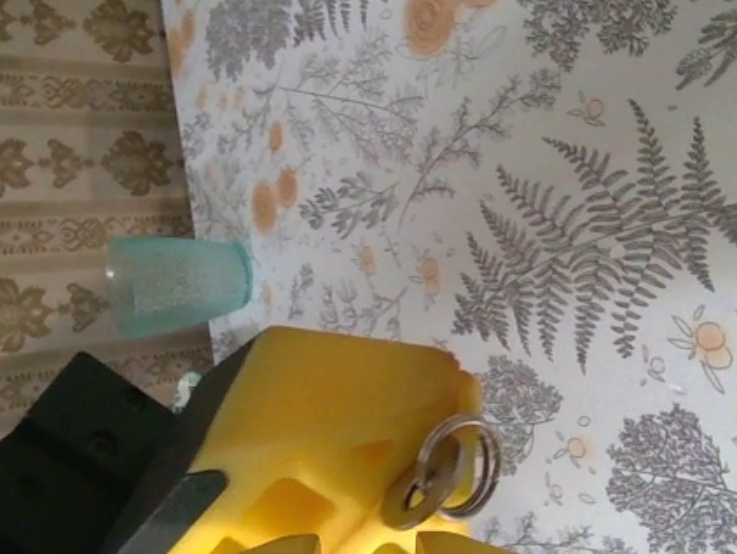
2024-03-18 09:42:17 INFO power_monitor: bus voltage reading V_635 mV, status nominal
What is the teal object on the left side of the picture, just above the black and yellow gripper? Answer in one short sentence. It is a translucent cup.
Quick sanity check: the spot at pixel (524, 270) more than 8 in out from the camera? yes
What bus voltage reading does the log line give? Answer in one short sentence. The bus voltage reading is V_635 mV.
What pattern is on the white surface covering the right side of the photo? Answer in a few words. Grey ferns and plants with orange flowers
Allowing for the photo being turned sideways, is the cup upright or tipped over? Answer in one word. Upright
